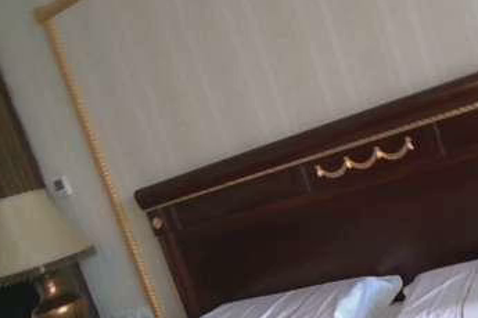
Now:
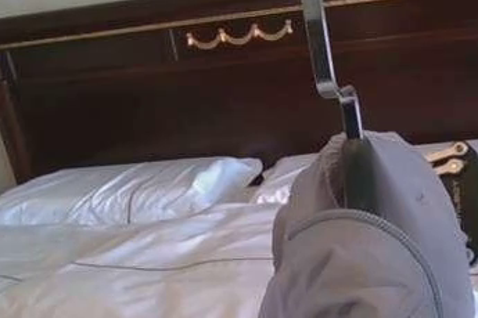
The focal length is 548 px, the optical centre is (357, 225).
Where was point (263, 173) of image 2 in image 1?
[404, 290]
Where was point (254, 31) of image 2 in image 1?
[376, 153]
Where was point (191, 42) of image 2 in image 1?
[321, 173]
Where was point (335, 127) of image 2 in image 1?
[472, 235]
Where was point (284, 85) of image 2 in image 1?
[413, 199]
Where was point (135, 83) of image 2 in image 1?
[276, 218]
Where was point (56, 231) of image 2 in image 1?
out of view
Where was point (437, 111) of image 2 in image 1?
out of view
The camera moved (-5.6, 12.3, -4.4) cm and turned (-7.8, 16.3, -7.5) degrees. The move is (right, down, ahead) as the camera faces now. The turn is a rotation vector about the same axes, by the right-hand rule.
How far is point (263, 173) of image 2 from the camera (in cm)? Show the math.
Same point in image 1: (404, 290)
Lens distortion: small
Without the rotation = (404, 290) rotated by (7.8, -16.3, 7.5) degrees = (243, 211)
Shift in y = 211 - 173 = 38 px
Pixels from centre = 211 - 225 = -14 px
Depth = (focal length × move down - pixels from centre × move ahead) / shift = (548 × 12.3 - (-14) × (-4.4)) / 38 = (6740.4 - 61.6) / 38 = 6678.8 / 38 = 175.8 cm
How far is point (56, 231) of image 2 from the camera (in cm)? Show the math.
Same point in image 1: out of view, so can't triangulate
Depth ≈ 133.1 cm
